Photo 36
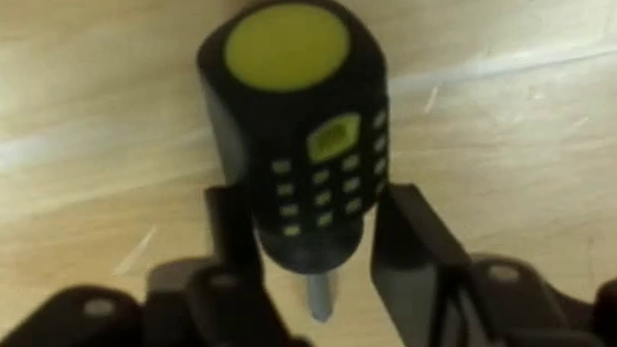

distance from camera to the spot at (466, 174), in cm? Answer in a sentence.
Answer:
That's 23.0cm.
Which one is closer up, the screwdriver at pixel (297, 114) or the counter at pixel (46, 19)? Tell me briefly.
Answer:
The screwdriver, I think.
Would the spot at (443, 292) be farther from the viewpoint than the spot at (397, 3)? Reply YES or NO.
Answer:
NO
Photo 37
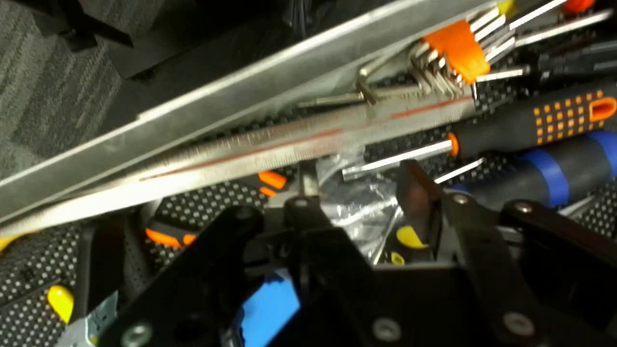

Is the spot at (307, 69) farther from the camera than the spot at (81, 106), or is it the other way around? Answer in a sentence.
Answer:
The spot at (81, 106) is the more distant one.
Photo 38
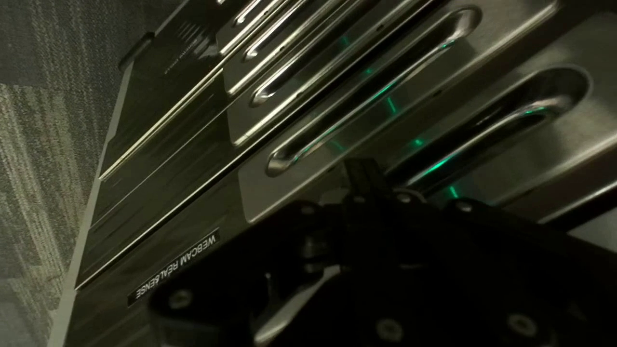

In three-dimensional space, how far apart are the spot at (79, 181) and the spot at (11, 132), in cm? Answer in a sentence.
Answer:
The distance is about 23.4cm.
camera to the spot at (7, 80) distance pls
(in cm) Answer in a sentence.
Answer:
The camera is 92.5cm from the spot at (7, 80).
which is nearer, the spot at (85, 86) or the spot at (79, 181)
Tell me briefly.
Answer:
The spot at (85, 86), I think.
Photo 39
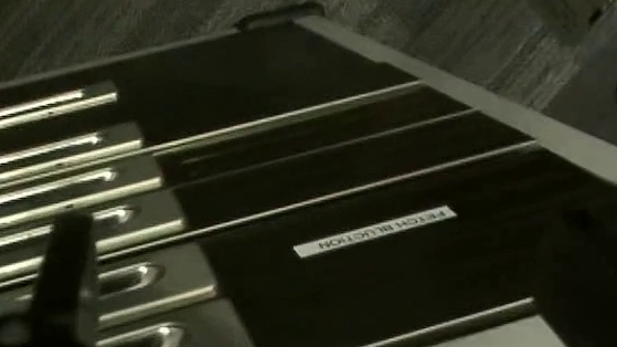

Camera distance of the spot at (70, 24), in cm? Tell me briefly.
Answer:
Looks like 118.3cm.
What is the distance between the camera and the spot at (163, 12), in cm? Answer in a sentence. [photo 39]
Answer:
The depth is 123.4cm.
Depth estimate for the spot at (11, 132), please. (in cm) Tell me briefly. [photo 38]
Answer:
102.0cm.
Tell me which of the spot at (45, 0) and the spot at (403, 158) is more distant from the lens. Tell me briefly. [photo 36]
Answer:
the spot at (403, 158)
